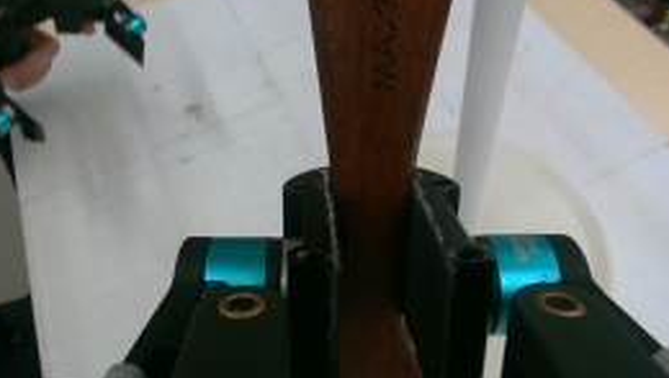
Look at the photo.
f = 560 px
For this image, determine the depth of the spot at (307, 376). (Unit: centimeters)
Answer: About 8 centimetres
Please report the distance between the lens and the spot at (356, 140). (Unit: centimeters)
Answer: About 9 centimetres
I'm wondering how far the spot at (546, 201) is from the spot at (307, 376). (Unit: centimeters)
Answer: About 37 centimetres
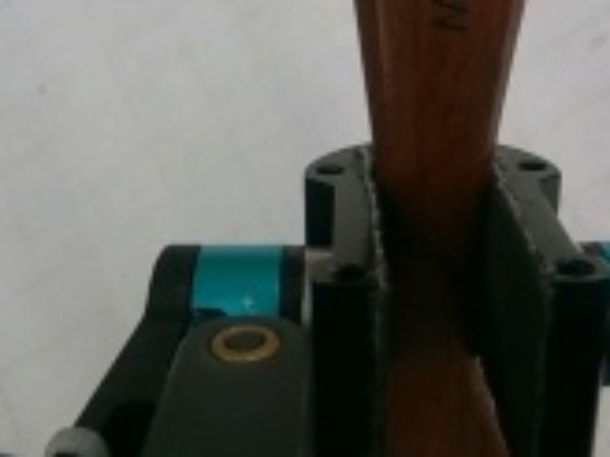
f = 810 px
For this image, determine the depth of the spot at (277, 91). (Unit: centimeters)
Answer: About 23 centimetres
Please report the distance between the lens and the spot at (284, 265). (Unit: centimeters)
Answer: About 9 centimetres
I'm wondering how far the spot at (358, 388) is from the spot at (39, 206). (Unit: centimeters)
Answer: About 19 centimetres
